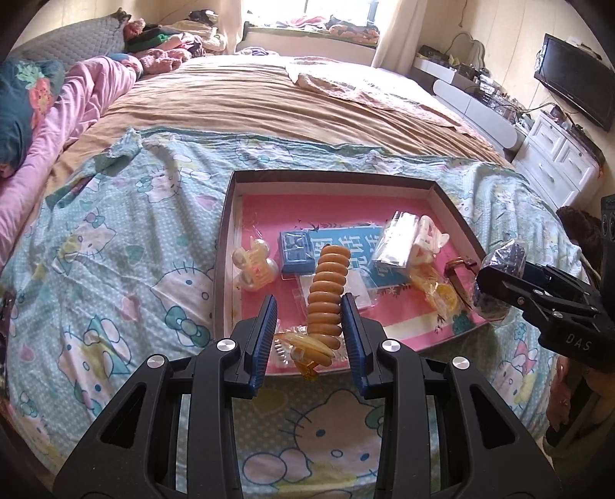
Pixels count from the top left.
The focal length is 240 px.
(1) Compute the depth of the bed at pixel <115, 250> in camera coordinates.
A. 7cm B. 10cm C. 15cm D. 22cm
Solution: D
(2) Compute the depth of the surface at <124, 225> in camera coordinates.
A. 17cm B. 24cm
Solution: B
(3) Compute the depth of the surface at <291, 322> in camera coordinates.
A. 20cm B. 37cm C. 69cm
Solution: A
(4) Compute the depth of the surface at <174, 372> in camera coordinates. No need to be exact.
Solution: 7cm.
(5) Compute the depth of the surface at <219, 241> in camera coordinates.
A. 13cm B. 20cm C. 32cm
Solution: B
(6) Compute the depth of the surface at <376, 409> in camera coordinates.
A. 8cm B. 16cm
Solution: B
(7) Is the surface at <305, 202> in excess of 42cm from the lens?
A. No B. Yes
Solution: A
(8) What's the z-distance of the surface at <317, 118> from the camera?
A. 231cm B. 107cm C. 50cm
Solution: C
